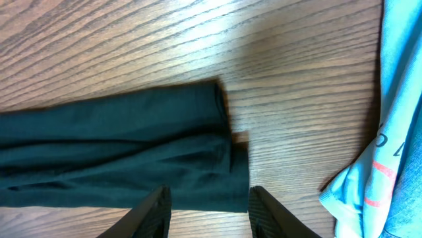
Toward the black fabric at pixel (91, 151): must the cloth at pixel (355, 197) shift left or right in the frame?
left
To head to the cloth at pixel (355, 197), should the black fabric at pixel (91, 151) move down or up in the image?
down
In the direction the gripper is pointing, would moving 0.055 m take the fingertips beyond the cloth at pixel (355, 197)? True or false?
false
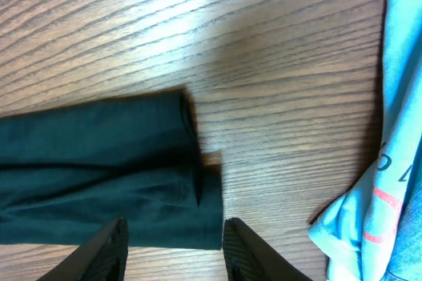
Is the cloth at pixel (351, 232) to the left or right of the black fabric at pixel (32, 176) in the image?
right
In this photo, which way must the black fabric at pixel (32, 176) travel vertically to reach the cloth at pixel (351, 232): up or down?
down
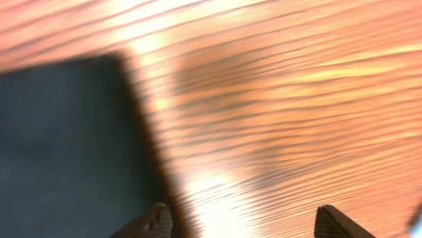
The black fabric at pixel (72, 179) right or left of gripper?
left
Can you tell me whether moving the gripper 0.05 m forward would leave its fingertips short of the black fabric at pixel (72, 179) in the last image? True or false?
true
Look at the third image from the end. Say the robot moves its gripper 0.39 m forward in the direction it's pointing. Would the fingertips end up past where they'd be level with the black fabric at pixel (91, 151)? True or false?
true
